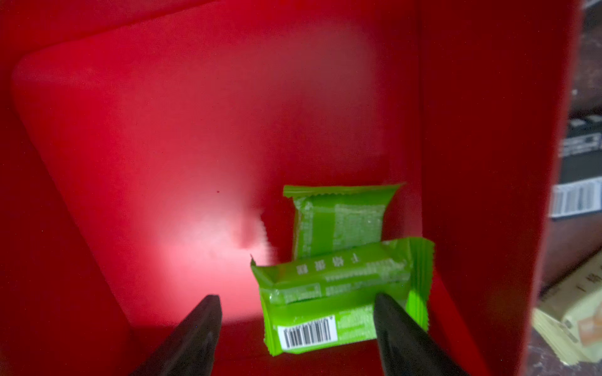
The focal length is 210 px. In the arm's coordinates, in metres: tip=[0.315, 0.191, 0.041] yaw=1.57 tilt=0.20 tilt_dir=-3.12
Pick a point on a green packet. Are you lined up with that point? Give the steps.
Green packet: pixel (318, 293)
Going straight down, the gripper lands at: (296, 305)
Offset right in the image ≈ 0.009 m
Offset up in the image ≈ 0.007 m
Image right, in the arm's axes = (cos(yaw), sin(yaw)) = (cos(1.57), sin(1.57)) = (0.001, 1.000)
Image up, in the arm's axes = (-sin(yaw), cos(yaw)) = (-1.000, 0.001)
Move = offset right * image right + offset up * image up = 0.009 * (0.001, 1.000) + 0.007 * (-1.000, 0.001) = (-0.007, 0.009) m
Target = tip + move = (0.315, 0.191) + (-0.007, 0.009) = (0.308, 0.200) m
Distance to move = sqrt((-0.007)^2 + 0.009^2) = 0.011 m
Lined up (within 0.02 m)? 0.011 < 0.02, so yes
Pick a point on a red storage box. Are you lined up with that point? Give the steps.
Red storage box: pixel (174, 106)
Going straight down, the gripper lands at: (296, 305)
Offset right in the image ≈ -0.057 m
Offset up in the image ≈ 0.080 m
Image right, in the arm's axes = (cos(yaw), sin(yaw)) = (cos(1.57), sin(1.57)) = (0.001, 1.000)
Image up, in the arm's axes = (-sin(yaw), cos(yaw)) = (-1.000, 0.001)
Move = offset right * image right + offset up * image up = -0.057 * (0.001, 1.000) + 0.080 * (-1.000, 0.001) = (-0.080, -0.057) m
Target = tip + move = (0.315, 0.191) + (-0.080, -0.057) = (0.235, 0.134) m
Distance to move = sqrt((-0.080)^2 + (-0.057)^2) = 0.098 m
Lined up (within 0.02 m)? 0.098 >= 0.02, so no
